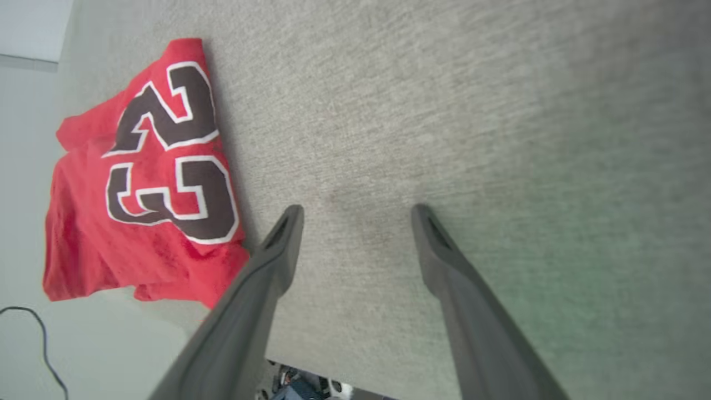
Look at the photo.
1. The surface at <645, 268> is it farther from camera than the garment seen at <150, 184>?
no
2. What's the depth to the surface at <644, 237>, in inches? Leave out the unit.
2.7
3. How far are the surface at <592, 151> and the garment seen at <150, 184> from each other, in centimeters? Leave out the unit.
17.2
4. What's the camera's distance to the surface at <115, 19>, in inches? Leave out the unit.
8.0
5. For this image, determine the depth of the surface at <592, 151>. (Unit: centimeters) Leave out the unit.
7.0
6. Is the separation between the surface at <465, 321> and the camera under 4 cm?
no
